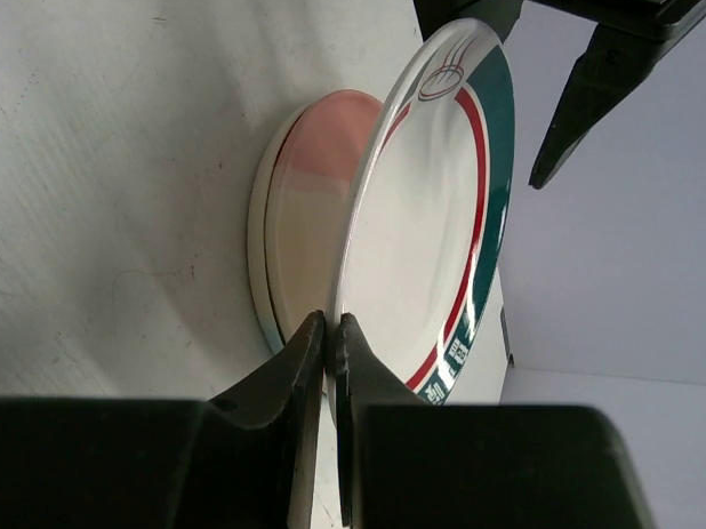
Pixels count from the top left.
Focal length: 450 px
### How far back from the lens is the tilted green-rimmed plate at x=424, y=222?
223 mm

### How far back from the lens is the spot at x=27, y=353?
148 mm

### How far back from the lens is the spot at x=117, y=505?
28 mm

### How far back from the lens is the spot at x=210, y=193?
220 mm

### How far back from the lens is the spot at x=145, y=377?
185 mm

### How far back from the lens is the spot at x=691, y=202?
620 mm

